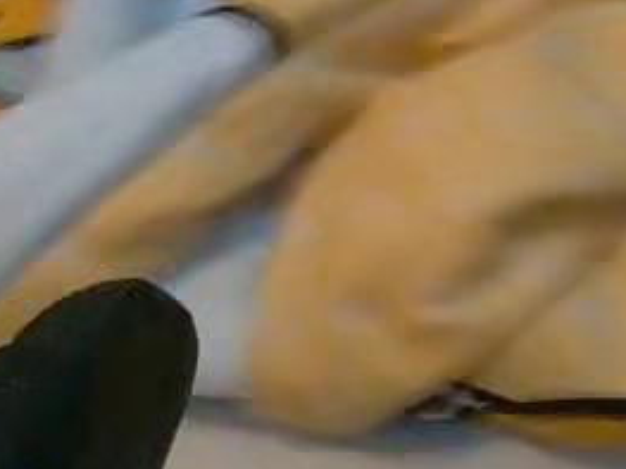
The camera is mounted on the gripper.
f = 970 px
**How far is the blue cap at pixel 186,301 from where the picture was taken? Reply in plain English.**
This image doesn't seem to have a blue cap in it.

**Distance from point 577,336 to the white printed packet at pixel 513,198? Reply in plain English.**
The camera can't see the white printed packet from here.

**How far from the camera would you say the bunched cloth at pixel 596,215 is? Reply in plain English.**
It's roughly 25.3 centimeters from the lens.

